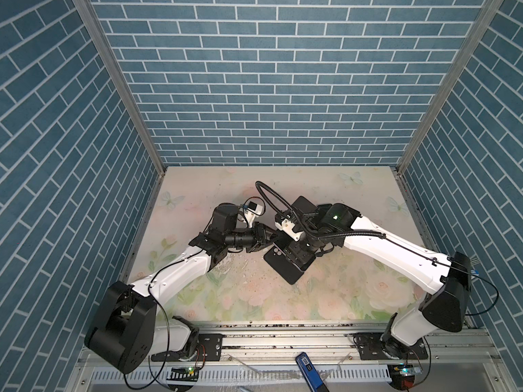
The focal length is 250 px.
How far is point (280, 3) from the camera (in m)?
0.745
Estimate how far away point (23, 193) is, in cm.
56.4
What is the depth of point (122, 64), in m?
0.884
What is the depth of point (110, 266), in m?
0.878
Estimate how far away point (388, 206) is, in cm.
110.7
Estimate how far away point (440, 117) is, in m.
1.001
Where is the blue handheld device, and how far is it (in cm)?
(314, 381), 69.3 cm
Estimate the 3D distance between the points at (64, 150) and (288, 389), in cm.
89.5
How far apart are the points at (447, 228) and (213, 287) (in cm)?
89.3
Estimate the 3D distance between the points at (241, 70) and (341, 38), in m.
0.355
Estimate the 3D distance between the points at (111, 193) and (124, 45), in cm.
50.2
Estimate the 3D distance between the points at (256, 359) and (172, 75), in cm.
98.9
